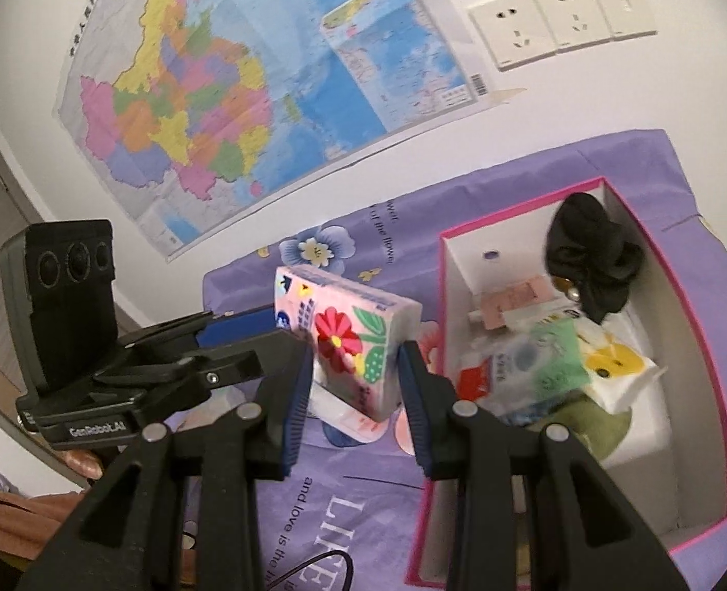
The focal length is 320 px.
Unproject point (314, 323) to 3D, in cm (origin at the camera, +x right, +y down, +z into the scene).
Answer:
(-2.2, 1.3, 13.8)

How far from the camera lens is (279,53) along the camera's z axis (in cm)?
33.4

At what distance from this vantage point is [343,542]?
22.4 cm

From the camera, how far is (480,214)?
0.416m

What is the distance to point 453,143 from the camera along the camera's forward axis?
1.259 feet

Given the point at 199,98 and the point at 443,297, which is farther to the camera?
the point at 199,98

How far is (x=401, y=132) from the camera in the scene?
394 millimetres

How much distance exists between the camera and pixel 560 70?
0.839ft

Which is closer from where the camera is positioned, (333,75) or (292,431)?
(292,431)

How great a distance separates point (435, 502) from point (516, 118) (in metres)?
0.416

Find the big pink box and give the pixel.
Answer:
(675, 464)

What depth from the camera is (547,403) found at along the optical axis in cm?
15.5

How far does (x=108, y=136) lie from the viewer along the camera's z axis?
51.1 cm

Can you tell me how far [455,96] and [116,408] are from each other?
43.8 centimetres

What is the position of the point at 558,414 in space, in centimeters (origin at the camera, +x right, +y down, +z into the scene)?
(11.1, 7.0, 14.7)

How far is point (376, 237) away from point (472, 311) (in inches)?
9.25

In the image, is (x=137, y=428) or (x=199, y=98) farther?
(x=199, y=98)

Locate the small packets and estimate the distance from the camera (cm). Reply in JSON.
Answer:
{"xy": [536, 366], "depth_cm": 17.5}

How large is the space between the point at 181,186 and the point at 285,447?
2.270 ft
